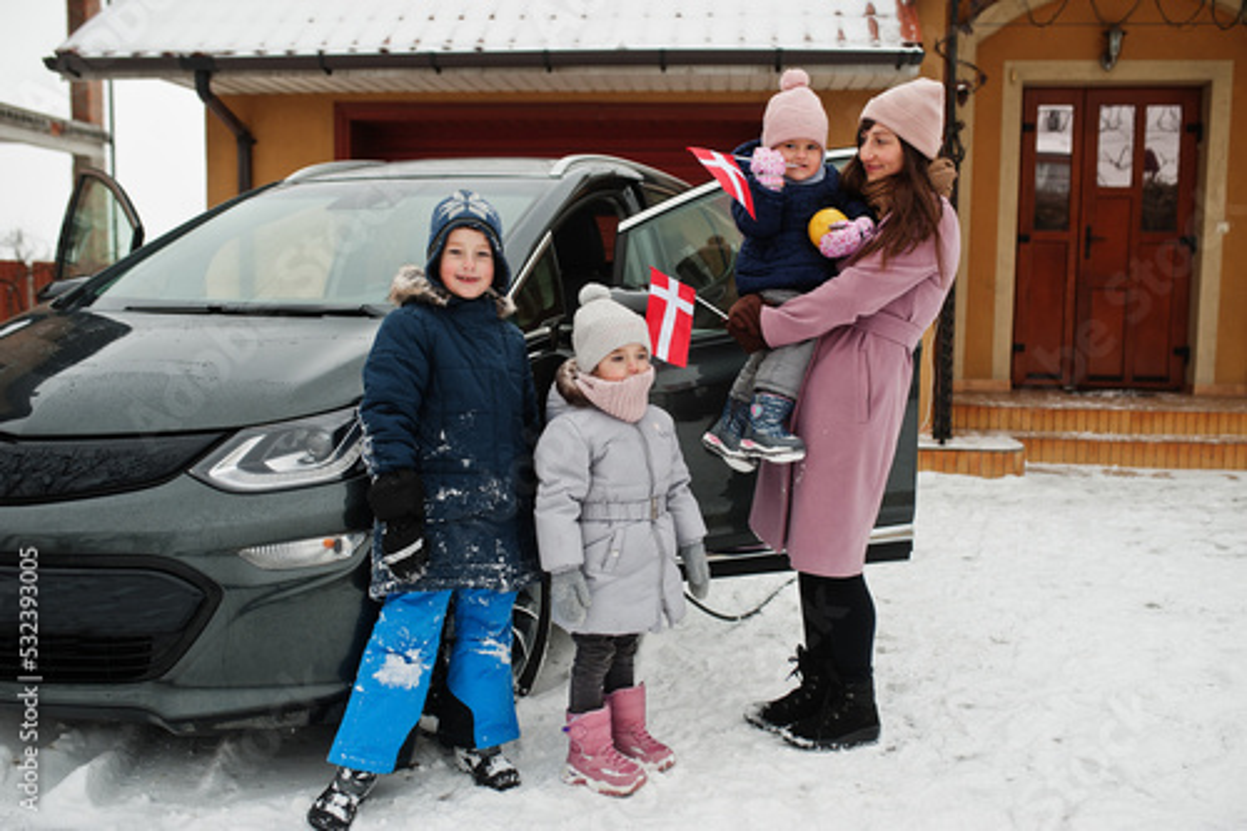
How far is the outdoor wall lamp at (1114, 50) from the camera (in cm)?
822.7
